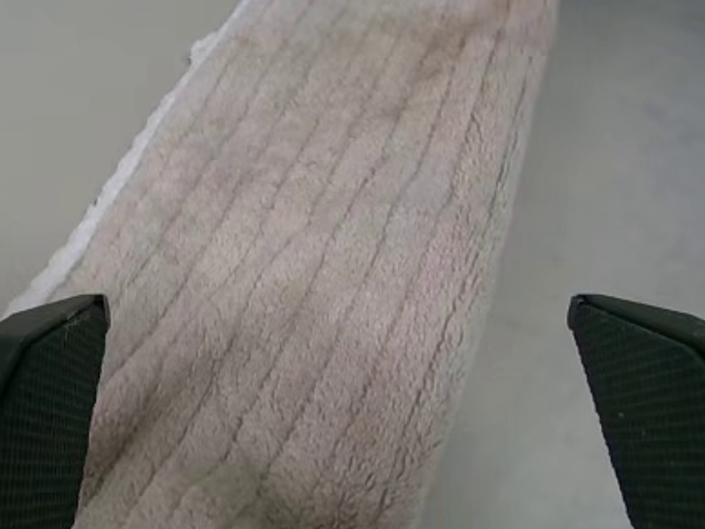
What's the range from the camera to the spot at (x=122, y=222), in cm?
The spot at (x=122, y=222) appears at a camera distance of 16.0 cm.
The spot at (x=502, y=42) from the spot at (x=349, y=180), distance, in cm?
From the spot at (x=502, y=42) to the spot at (x=349, y=180) it is 7.5 cm.
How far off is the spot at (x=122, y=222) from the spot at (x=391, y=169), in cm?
The actual distance between the spot at (x=391, y=169) and the spot at (x=122, y=222) is close to 6.5 cm.
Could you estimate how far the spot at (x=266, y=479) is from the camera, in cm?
Measured from the camera, the spot at (x=266, y=479) is 12.4 cm away.
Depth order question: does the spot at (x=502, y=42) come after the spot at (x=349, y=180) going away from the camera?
Yes.
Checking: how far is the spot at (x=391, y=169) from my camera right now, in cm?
The estimated depth of the spot at (x=391, y=169) from the camera is 17.6 cm.
